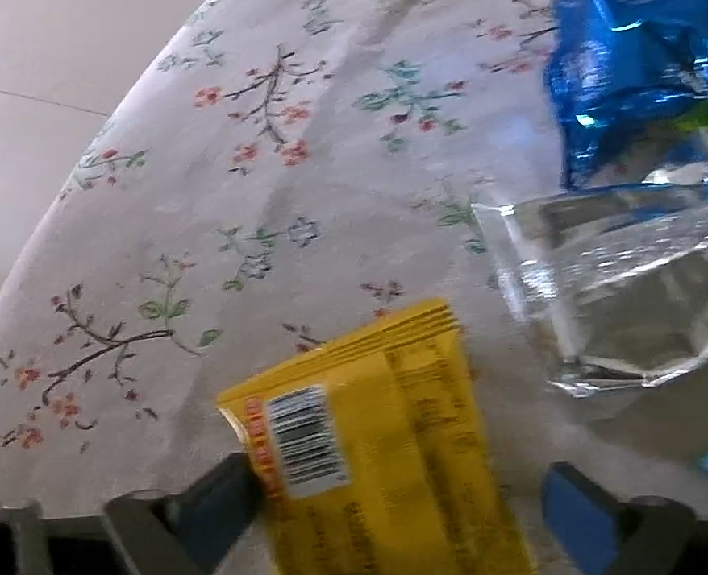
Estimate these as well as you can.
Prompt: How long would a straight line from the surface at (195, 80) to the surface at (93, 339) be, in inches? Answer in JSON.
Response: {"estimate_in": 4.0}

Prompt: Please report the distance between the lens and the surface at (624, 163). Answer in inches. Answer in JSON.
Response: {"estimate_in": 7.4}

Prompt: From this vantage point, how far off is the surface at (660, 67), in inches? Answer in JSON.
Response: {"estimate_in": 5.8}

Prompt: Along the optical axis, what's the offset from the surface at (195, 80) to the surface at (135, 31), in inches? Answer in JSON.
Response: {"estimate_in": 15.5}

Prompt: In this picture, how far from the camera is the surface at (273, 322), in inches? Answer in JSON.
Response: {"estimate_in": 6.7}

Prompt: Less than 15 in from the camera: is that where the surface at (506, 20) is? Answer in JSON.
Response: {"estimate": true}

Prompt: Camera-to-surface at (93, 339) range, in inches? Answer in JSON.
Response: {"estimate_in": 6.7}

